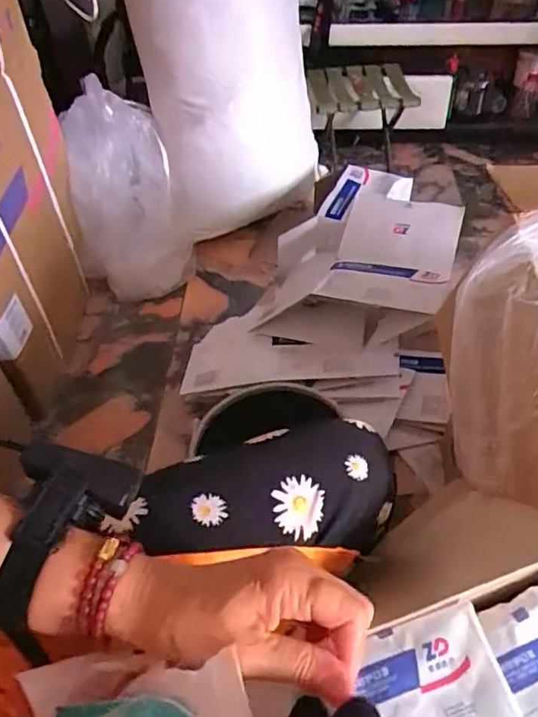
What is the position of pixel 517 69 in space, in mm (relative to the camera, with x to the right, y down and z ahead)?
(795, -927, 1676)

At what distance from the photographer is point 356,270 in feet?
3.77

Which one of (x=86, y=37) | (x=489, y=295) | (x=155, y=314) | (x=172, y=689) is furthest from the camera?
(x=86, y=37)

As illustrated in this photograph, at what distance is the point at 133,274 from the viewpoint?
1333 millimetres

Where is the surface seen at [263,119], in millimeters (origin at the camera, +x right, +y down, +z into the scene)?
(-12, -577, 1312)

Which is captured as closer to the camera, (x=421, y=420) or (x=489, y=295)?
(x=489, y=295)

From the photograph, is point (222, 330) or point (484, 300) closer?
point (484, 300)

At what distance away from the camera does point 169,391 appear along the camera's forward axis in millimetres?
1218

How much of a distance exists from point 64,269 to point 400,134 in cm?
113.0

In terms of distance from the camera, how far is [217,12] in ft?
3.66

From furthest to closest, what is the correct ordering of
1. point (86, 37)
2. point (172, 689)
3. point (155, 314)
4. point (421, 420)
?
point (86, 37) > point (155, 314) > point (421, 420) > point (172, 689)

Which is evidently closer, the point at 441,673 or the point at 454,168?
the point at 441,673

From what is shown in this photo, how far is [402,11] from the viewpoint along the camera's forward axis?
1445 millimetres

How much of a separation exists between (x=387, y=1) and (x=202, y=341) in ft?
3.60

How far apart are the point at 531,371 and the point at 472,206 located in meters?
1.18

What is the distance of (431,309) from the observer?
1026 mm

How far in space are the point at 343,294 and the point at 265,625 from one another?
0.84 m

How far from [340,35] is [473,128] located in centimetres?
54.2

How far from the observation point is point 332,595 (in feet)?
1.00

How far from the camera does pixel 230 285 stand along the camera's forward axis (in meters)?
1.35

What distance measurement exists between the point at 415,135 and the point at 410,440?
1.12m

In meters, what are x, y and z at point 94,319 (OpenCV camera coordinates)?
(-0.397, -0.093, 1.309)

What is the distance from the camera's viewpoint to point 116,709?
288mm
